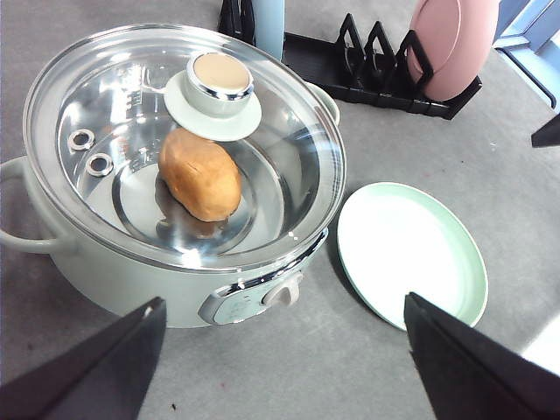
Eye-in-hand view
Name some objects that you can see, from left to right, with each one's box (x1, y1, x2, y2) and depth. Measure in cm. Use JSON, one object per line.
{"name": "white electric cooking pot", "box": [0, 24, 346, 327], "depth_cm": 34.2}
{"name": "brown bread roll", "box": [158, 128, 242, 221], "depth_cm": 33.9}
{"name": "black dish rack", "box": [218, 0, 482, 120], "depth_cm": 65.5}
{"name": "light green plate", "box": [338, 182, 488, 330], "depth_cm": 51.2}
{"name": "pink plate", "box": [407, 0, 499, 101], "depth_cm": 56.3}

